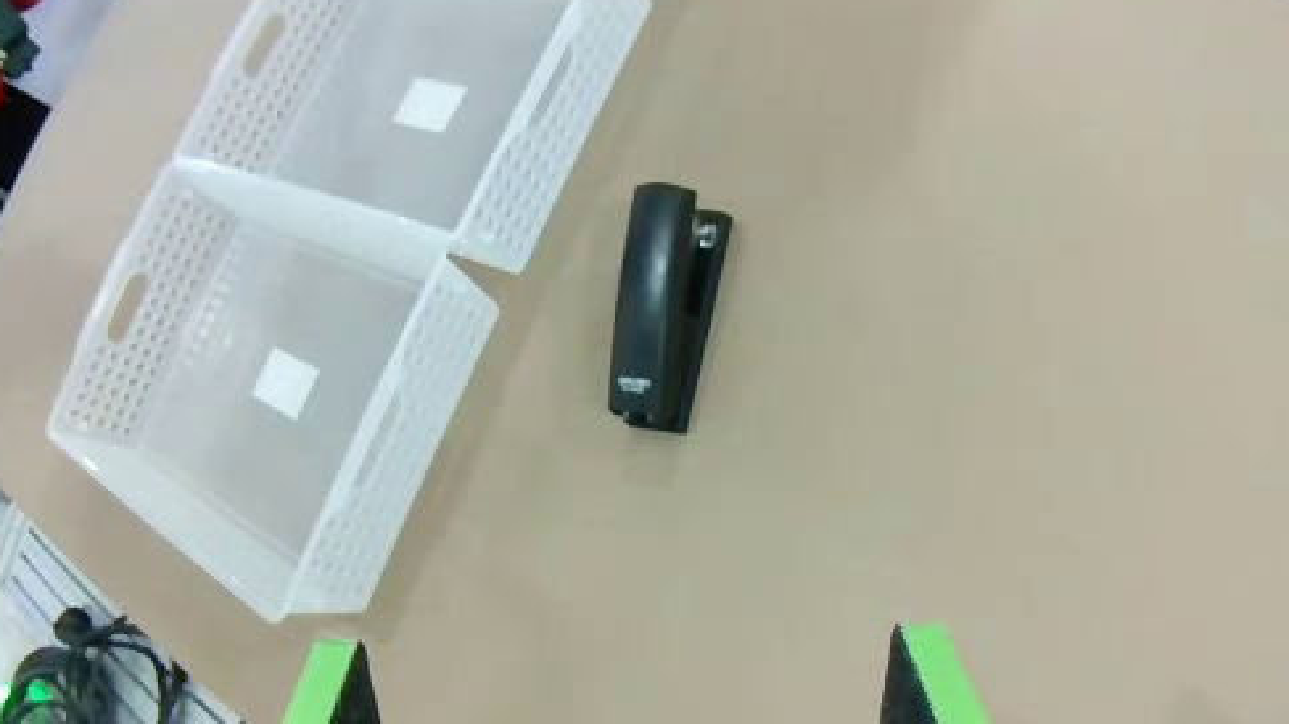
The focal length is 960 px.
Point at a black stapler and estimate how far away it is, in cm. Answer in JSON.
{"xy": [677, 244], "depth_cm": 44.8}
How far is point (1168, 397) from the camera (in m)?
0.377
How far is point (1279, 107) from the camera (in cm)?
38.3
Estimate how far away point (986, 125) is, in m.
0.450
